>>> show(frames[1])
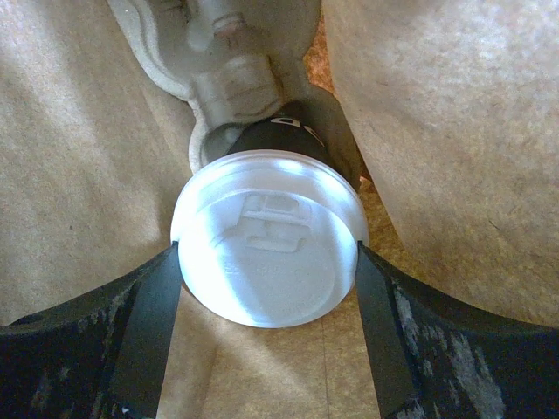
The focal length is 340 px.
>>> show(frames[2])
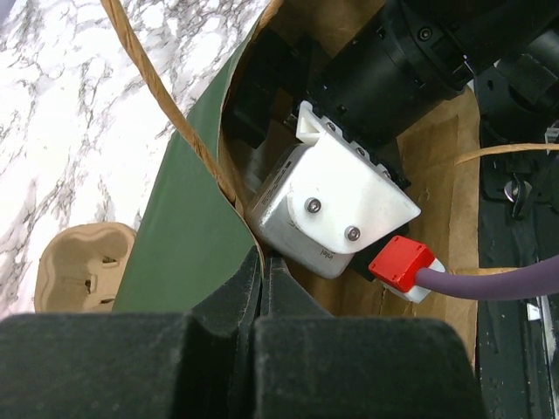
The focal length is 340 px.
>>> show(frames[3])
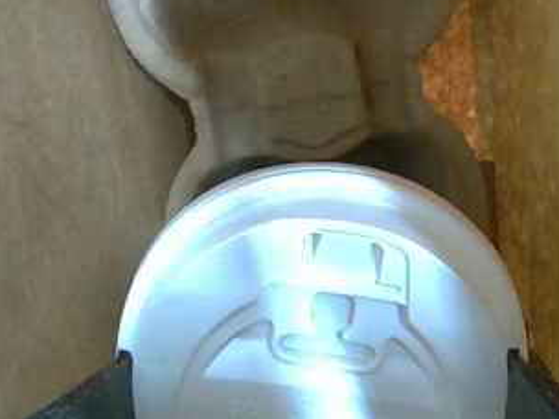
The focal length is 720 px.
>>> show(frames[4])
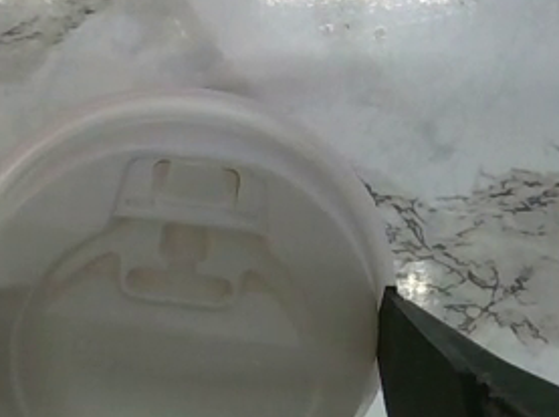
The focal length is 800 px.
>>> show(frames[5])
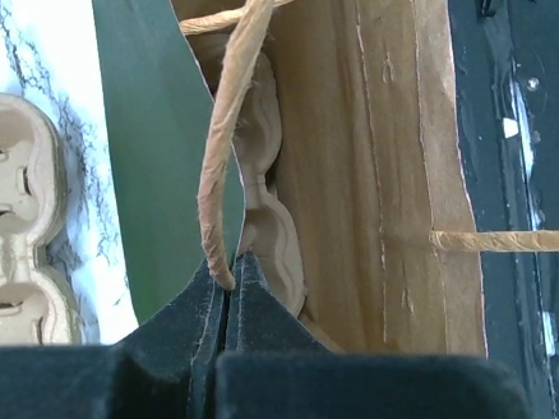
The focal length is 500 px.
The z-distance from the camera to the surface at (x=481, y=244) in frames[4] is 10.8 inches.
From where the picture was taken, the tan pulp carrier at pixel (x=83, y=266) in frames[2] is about 14.5 inches away.
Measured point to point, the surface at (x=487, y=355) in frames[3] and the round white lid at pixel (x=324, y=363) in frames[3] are 1.3 inches apart.
